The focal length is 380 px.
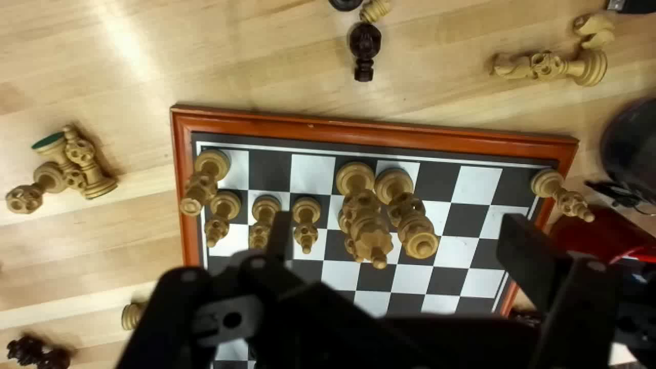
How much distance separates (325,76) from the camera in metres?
0.329

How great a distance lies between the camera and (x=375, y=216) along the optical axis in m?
0.274

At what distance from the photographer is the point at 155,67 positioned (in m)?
0.320

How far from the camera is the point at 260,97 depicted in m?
0.334

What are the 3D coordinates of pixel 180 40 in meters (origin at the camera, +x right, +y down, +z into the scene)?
(-0.123, -0.120, 0.312)

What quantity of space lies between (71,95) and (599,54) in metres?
0.446

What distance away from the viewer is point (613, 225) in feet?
1.207

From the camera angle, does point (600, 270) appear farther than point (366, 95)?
No

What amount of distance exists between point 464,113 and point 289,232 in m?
0.269

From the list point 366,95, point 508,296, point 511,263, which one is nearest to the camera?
point 511,263

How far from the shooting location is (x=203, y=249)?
38.3cm

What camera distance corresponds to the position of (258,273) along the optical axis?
108mm

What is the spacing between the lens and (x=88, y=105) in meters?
0.332

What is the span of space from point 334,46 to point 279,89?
0.060 metres

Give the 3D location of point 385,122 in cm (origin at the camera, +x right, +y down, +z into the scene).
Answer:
(5.2, -5.7, 34.6)

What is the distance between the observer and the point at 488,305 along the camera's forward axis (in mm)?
433

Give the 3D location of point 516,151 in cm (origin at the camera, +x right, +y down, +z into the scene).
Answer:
(17.4, -3.1, 35.0)

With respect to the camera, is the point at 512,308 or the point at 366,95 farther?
the point at 512,308

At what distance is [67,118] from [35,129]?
33 millimetres

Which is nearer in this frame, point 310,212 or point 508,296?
point 310,212

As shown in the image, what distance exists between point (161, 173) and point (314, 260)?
0.576 ft

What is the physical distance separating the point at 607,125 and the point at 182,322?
0.416 meters

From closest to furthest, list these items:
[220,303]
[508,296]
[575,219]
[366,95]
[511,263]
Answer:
[220,303] → [511,263] → [366,95] → [575,219] → [508,296]
